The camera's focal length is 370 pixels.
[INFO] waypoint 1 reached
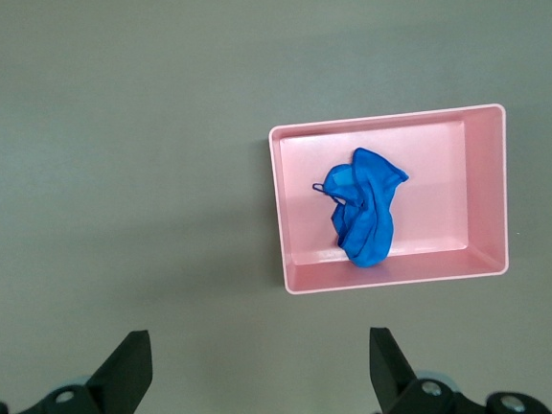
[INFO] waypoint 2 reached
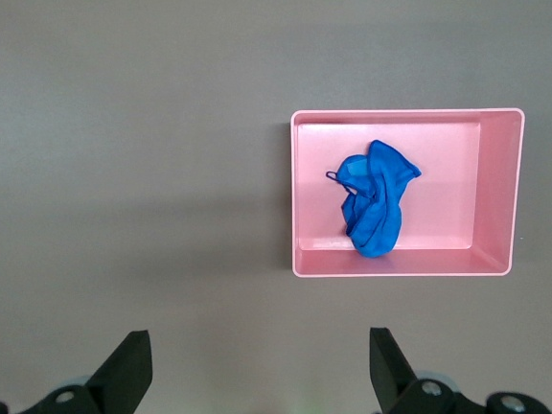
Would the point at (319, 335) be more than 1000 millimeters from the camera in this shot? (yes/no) no
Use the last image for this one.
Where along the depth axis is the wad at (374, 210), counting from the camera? about 597 millimeters
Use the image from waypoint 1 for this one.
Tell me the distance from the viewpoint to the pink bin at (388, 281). about 551 millimeters
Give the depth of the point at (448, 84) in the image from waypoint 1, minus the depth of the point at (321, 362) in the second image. -116 millimeters
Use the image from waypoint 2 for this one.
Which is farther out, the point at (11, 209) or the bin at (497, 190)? the point at (11, 209)
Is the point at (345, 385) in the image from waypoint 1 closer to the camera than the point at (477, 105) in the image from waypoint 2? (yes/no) no
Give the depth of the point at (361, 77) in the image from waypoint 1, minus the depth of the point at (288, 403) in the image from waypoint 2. -132 millimeters
